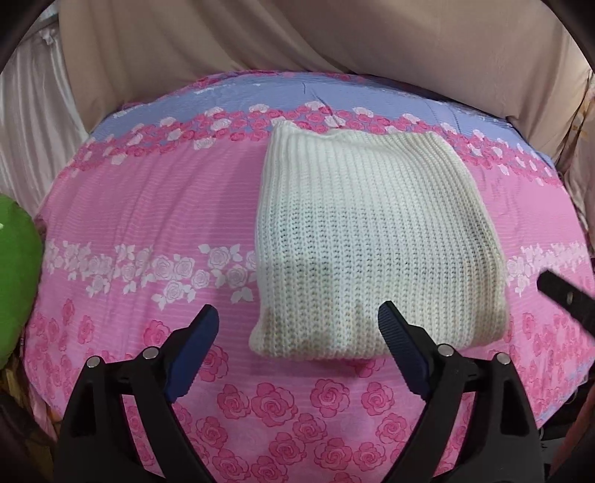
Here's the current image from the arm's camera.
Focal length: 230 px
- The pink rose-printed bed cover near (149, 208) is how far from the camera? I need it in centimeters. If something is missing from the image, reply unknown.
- approximately 24.1 cm
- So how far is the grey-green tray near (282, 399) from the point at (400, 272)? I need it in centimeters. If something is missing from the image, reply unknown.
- unknown
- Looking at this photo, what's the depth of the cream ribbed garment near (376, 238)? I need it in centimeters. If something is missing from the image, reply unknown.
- approximately 15.6 cm
